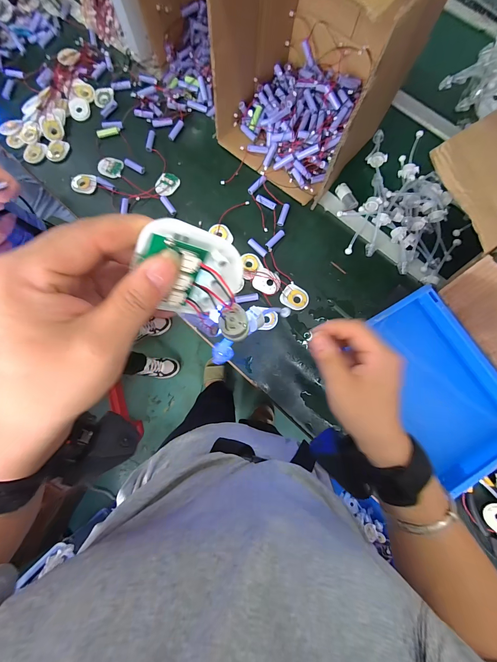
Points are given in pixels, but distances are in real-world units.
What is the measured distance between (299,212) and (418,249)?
0.915 feet

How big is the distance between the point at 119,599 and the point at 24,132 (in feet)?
3.226

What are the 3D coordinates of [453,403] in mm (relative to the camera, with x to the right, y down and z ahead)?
(383, 136, 518)

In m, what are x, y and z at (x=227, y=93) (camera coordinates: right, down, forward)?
(-0.046, -0.513, 0.601)

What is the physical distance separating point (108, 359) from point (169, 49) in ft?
3.101

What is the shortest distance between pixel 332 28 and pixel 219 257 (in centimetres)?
78.1

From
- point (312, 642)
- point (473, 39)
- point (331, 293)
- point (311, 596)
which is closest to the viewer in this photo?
point (312, 642)

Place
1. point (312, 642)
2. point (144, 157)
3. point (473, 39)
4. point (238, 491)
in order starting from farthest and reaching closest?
point (473, 39) → point (144, 157) → point (238, 491) → point (312, 642)

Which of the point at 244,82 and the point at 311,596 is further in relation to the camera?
the point at 244,82

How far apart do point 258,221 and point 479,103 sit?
0.592m

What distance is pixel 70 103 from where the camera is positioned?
0.724 meters

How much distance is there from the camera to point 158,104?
0.715 meters

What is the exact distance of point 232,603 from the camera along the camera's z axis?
0.475ft

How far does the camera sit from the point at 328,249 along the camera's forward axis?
2.075 feet

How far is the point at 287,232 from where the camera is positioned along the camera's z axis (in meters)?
0.640

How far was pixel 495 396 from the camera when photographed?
1.609 ft

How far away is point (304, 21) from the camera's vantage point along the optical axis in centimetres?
61.2

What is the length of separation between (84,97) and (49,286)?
0.927 meters

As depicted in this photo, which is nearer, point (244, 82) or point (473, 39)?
point (244, 82)

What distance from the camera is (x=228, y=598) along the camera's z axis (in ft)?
0.478

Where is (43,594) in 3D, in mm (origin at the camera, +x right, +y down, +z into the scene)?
(-117, 150, 159)

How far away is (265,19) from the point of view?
0.558 meters
